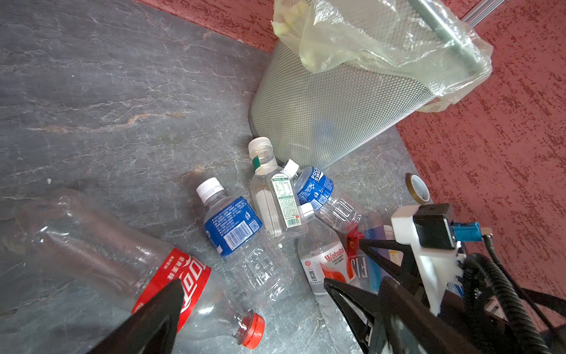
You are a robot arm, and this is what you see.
From the camera's view, which way, left or right, would the plastic bottles at pixel [233, 223] need to slide to meet the gripper?
=> right
On which side of the plastic bottles at pixel [233, 223], left or right as the camera sees it, should a brace go so it doesn't tip when the gripper pushes it sideways?
=> left
